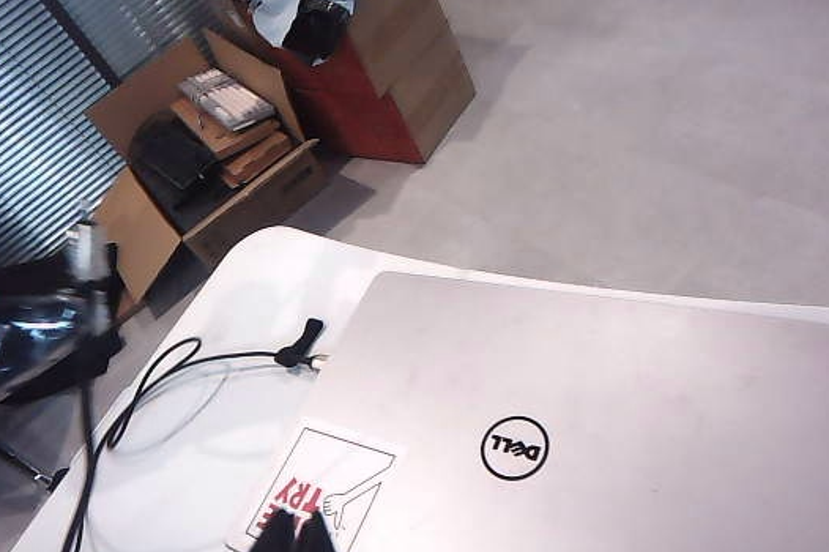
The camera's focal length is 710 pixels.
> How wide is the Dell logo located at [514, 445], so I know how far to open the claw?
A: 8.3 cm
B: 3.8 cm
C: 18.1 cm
B: 3.8 cm
